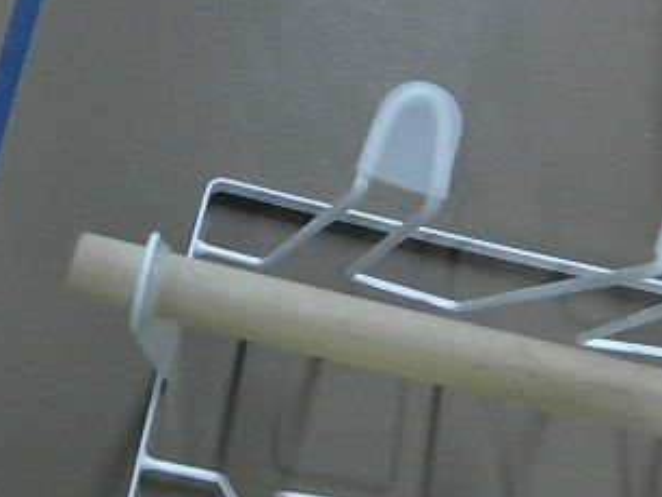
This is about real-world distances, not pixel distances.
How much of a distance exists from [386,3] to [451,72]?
0.038m

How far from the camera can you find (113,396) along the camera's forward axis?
35.5 cm

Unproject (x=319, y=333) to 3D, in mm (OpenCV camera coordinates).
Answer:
(-2, 17, 194)

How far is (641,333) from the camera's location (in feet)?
1.254

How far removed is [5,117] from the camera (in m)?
0.372

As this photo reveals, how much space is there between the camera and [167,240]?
36.9 centimetres

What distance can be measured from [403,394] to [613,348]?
0.080 m

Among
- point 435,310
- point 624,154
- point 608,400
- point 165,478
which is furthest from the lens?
point 624,154

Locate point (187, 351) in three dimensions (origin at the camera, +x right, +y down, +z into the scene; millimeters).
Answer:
(-52, 37, 360)

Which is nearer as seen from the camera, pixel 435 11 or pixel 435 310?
pixel 435 310

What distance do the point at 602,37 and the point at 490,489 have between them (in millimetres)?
184

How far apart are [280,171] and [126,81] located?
0.069 meters

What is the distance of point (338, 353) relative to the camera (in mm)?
196

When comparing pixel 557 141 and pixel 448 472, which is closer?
pixel 448 472

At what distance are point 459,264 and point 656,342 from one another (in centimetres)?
7.8

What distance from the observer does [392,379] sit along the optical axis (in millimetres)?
367

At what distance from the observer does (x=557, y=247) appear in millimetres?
386

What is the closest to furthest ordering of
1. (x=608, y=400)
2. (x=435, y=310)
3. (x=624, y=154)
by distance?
(x=608, y=400) → (x=435, y=310) → (x=624, y=154)

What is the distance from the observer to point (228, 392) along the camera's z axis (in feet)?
1.178

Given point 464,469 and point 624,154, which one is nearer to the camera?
point 464,469

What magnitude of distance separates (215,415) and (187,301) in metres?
0.173

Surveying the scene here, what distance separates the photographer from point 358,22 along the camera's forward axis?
0.396 meters

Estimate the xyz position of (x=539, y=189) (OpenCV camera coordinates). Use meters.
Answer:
(0.080, -0.023, 0.390)
